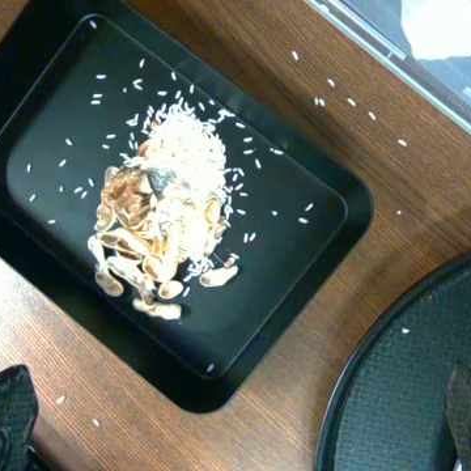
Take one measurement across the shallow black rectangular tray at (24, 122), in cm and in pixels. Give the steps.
Real size ≈ 19.2 cm
Edges: (51, 298), (225, 80)
Size in the image = √((225 − 51)² + (298 − 80)²) = 279 px
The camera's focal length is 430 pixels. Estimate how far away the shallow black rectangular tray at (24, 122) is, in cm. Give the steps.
Distance from the camera = focal length × real size ÷ size in the image = 430 × 19.2 ÷ 279 = 29.6 cm
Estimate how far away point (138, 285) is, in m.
0.313
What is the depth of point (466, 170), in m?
0.298
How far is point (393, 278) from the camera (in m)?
0.302
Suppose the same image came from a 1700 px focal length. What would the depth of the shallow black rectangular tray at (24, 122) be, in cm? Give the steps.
Distance from the camera = focal length × real size ÷ size in the image = 1700 × 19.2 ÷ 279 = 117.0 cm
